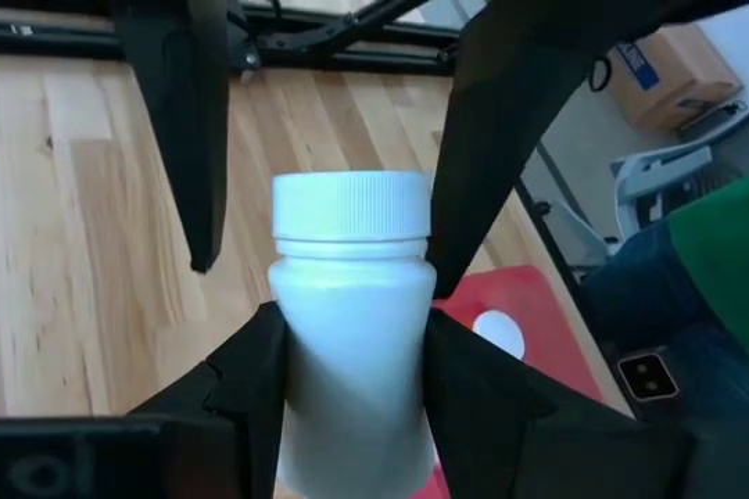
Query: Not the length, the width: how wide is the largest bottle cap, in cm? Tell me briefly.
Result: Around 1.3 cm, I'd say.
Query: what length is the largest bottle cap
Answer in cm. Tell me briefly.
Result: I'd guess 3.3 cm.
